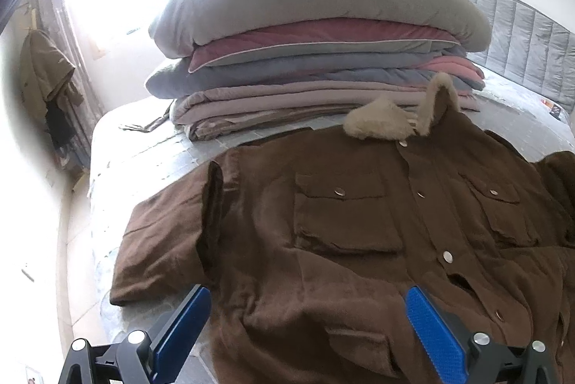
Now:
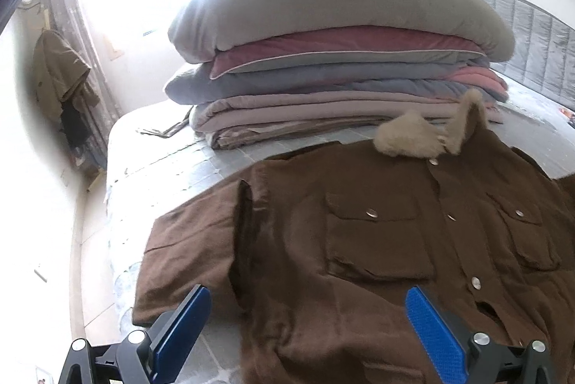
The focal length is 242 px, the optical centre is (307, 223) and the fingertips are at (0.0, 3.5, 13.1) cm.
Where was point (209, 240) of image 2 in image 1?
[180, 217]
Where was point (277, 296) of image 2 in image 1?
[243, 269]
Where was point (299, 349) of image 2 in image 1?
[263, 317]
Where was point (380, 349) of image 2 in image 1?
[341, 313]
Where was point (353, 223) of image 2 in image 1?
[321, 201]
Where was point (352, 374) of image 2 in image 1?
[317, 343]
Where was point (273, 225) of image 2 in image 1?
[242, 205]
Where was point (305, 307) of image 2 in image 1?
[270, 278]
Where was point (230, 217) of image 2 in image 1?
[199, 194]
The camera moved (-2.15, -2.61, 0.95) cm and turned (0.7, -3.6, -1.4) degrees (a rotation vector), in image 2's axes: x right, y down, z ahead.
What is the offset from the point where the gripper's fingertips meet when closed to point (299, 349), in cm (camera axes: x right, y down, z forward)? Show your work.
In image 1: (263, 317)
Lens distortion: too large to triangulate
Depth ~ 19.3 cm
Right of the camera ~ -0.8 cm
Down from the camera ~ 11.1 cm
From the fingertips = (right, down, depth) - fingertips = (-0.8, 11.1, 19.3) - (0.0, 3.5, 13.1) = (-0.8, 7.6, 6.2) cm
Between the fingers? no
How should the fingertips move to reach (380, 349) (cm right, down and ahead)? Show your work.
In image 1: (341, 313)
Lens distortion: too large to triangulate
Depth ~ 16.7 cm
Right of the camera ~ 5.8 cm
Down from the camera ~ 9.9 cm
From the fingertips = (right, down, depth) - fingertips = (5.8, 9.9, 16.7) - (0.0, 3.5, 13.1) = (5.8, 6.4, 3.6) cm
Between the fingers? no
